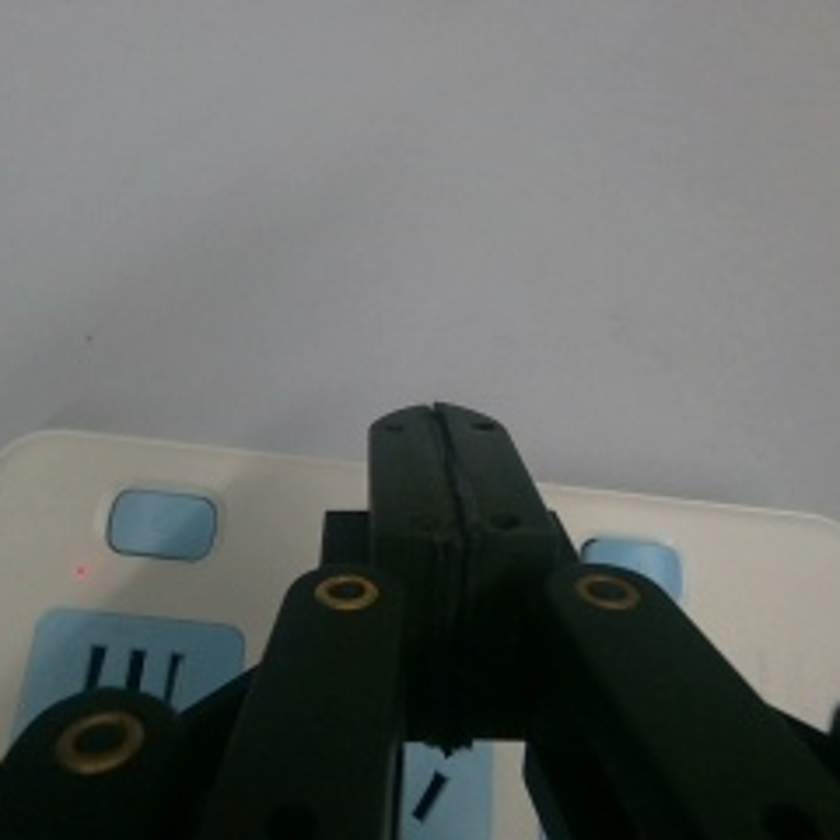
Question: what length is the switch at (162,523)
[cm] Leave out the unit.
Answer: 2

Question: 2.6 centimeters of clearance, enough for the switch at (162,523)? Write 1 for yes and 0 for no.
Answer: 1

